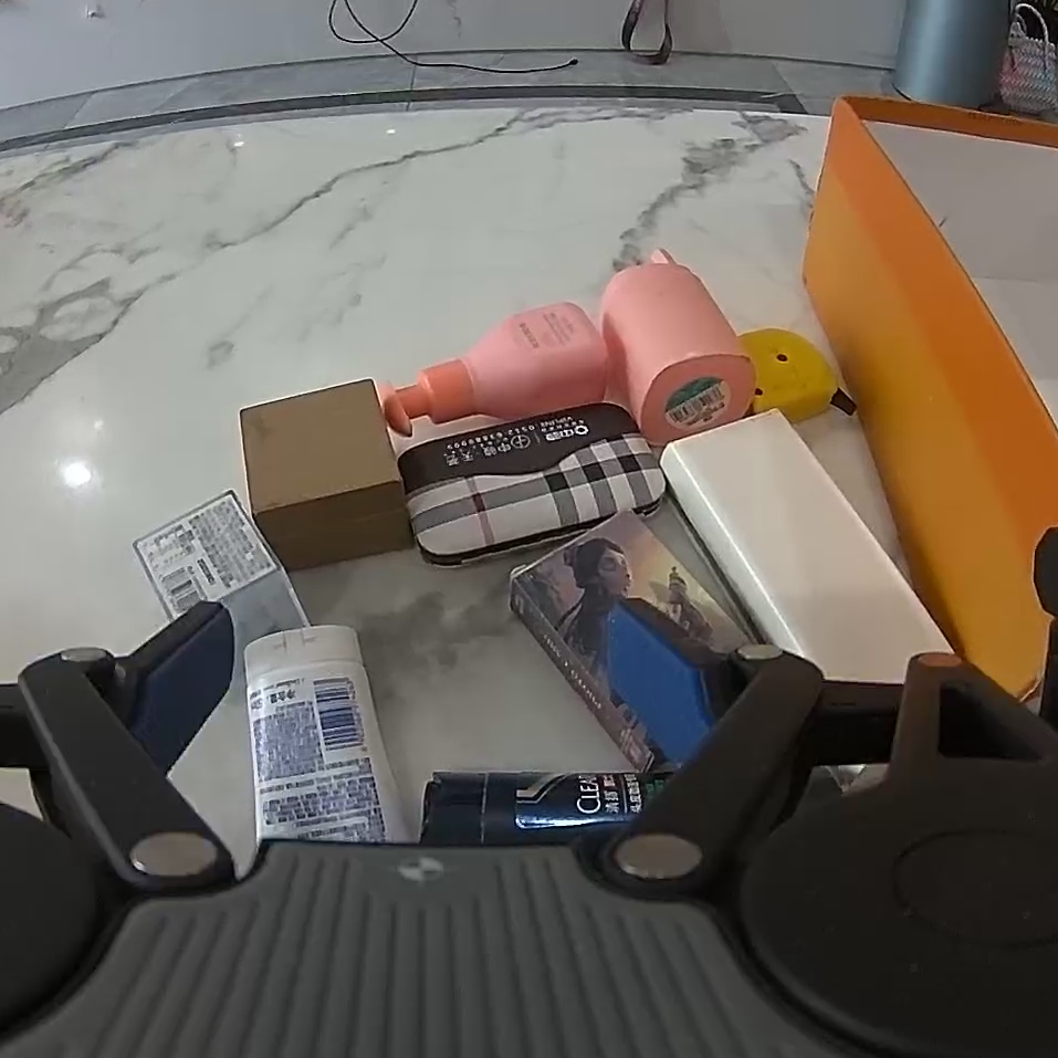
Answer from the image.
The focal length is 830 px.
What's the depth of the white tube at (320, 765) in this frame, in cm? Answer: 25.4 centimetres
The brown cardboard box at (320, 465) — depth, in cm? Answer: 32.0 centimetres
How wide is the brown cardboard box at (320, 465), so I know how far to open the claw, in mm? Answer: 58 millimetres
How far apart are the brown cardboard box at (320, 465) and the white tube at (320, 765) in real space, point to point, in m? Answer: 0.117 metres
